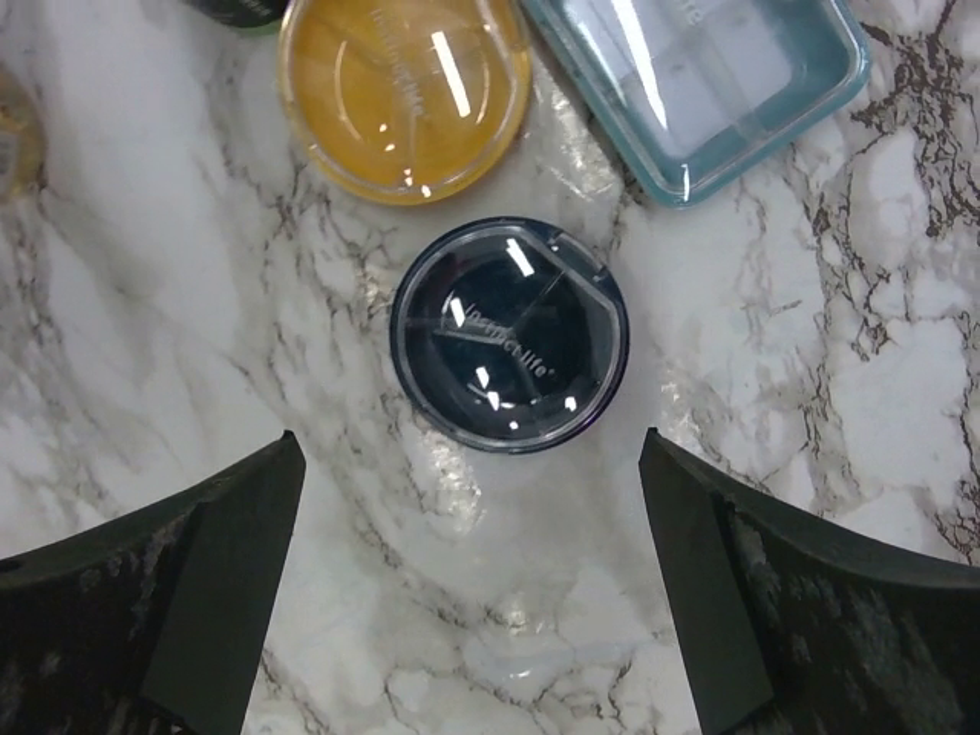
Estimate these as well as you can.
In the approach direction, what's the distance between the fingertips and the small orange round dish located at 403,91?
A. 346 mm
B. 228 mm
C. 150 mm
D. 99 mm
D
side-to-side offset of the small orange round dish located at 403,91 from fingertips
A. right: 20 mm
B. left: 20 mm
B
